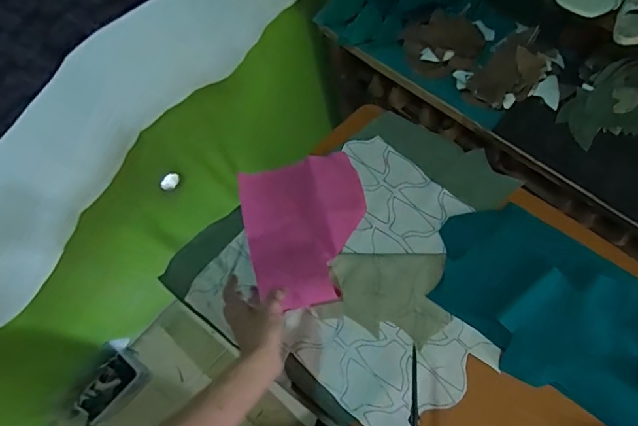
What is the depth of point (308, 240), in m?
0.748
